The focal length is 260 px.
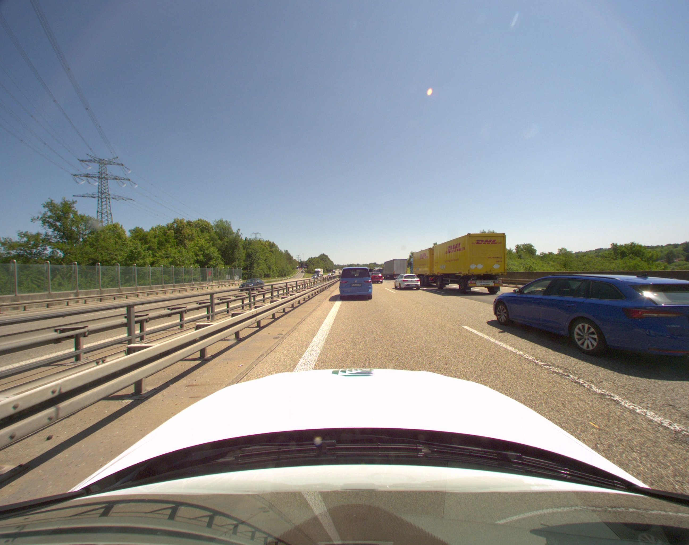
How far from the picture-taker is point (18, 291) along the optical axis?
1856 cm

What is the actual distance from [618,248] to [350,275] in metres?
98.3

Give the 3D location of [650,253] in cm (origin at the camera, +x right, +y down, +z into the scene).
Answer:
(8162, -469, 6996)

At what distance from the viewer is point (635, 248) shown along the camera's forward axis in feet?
232

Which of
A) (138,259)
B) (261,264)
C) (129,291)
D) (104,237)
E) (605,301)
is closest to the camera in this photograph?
(605,301)

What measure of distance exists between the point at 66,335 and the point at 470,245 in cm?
1817

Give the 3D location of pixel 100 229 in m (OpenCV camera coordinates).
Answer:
(-42.43, -7.00, 43.98)

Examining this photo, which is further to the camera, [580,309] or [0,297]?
[0,297]

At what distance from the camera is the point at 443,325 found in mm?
7412

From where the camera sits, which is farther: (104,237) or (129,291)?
(104,237)

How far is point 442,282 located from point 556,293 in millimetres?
17552

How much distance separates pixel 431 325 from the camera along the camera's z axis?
7.32m

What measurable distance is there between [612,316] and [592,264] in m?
66.3

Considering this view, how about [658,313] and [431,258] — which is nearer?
[658,313]

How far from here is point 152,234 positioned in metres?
62.7

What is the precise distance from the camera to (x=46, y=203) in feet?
139

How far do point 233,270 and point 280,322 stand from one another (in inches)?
1936

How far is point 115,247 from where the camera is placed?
4483 centimetres

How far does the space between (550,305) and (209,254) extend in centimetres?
5357

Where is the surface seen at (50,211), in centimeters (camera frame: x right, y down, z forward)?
(-4860, -950, 4197)

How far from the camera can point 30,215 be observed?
40655 mm

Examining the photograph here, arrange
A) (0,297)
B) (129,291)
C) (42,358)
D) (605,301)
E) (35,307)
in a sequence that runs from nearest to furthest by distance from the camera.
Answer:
(605,301), (42,358), (0,297), (35,307), (129,291)

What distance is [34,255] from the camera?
40.6 meters
